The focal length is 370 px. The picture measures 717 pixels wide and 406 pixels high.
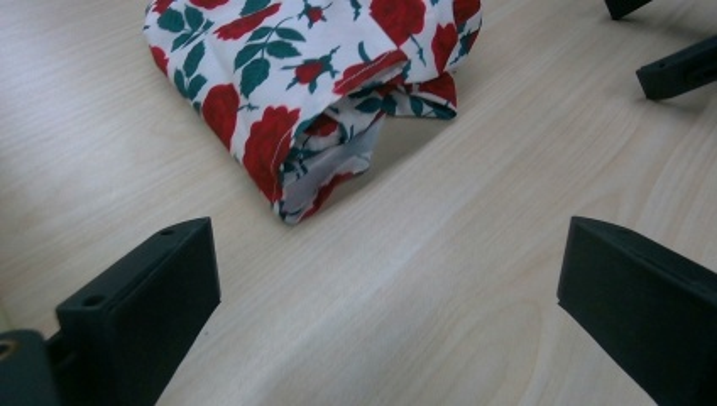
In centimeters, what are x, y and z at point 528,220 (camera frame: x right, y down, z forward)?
(7.7, 0.8, 16.6)

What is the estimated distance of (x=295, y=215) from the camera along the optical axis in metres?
0.166

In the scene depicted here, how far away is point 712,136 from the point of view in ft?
0.653

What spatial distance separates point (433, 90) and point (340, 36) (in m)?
0.064

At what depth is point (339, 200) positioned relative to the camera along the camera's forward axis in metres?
0.173

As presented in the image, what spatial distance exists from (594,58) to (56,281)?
0.323 meters

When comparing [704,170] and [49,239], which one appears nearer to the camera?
[49,239]

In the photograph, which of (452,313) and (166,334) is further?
(452,313)

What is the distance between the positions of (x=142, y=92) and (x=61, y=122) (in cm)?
4.5

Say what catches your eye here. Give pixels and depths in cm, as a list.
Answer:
- cloth (288, 76): 16.0 cm

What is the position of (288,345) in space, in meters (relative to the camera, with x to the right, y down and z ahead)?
(-0.026, 0.052, 0.134)

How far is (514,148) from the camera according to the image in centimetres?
19.3

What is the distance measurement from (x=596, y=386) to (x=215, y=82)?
8.04 inches

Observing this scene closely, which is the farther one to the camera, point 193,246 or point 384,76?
point 384,76

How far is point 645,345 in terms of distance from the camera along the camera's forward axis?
2.68 inches

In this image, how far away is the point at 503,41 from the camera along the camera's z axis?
255mm

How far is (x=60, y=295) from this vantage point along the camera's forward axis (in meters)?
0.145

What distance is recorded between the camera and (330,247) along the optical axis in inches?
6.22
